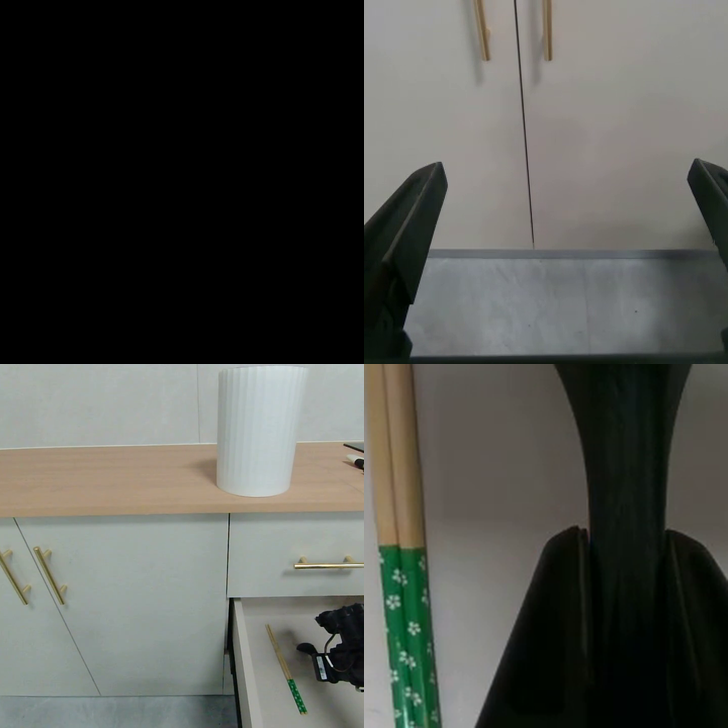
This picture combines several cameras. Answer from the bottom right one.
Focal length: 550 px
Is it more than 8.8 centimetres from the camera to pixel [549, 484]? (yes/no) Yes.
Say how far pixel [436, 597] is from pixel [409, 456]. Roughly 4.6 centimetres.
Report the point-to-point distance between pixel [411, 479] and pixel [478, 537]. Roughly 2.7 centimetres.
